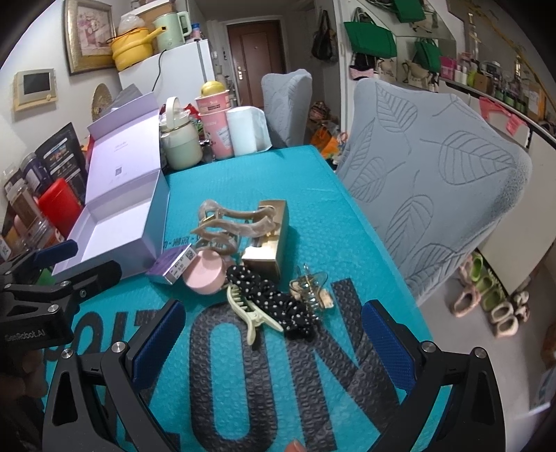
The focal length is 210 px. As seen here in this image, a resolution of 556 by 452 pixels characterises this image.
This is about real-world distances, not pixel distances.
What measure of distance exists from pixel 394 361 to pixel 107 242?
18.23 inches

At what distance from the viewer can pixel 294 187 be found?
14.39 inches

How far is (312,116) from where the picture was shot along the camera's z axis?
2246 millimetres

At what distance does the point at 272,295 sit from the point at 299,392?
9.6 cm

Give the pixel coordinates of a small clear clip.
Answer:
(310, 288)

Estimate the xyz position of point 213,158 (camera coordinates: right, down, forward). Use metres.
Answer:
(-0.162, -0.214, 0.538)

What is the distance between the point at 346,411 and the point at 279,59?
421.8 centimetres

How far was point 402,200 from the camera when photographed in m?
0.30

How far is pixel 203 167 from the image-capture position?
463 mm

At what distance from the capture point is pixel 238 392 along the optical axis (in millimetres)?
156

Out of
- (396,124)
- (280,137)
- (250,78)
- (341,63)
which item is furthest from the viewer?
(250,78)

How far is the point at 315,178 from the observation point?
1.237 ft

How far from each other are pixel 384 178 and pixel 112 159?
60.7 cm

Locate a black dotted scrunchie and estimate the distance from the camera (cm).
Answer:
(278,298), 19.6 cm

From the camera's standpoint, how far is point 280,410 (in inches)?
5.52

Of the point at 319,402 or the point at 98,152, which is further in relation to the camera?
the point at 98,152

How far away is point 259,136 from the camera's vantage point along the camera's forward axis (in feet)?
1.53

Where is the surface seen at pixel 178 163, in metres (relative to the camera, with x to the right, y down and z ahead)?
(-0.240, -0.188, 0.482)

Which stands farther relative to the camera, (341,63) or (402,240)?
(341,63)

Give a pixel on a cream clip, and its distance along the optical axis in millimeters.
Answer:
[246,307], 204 millimeters
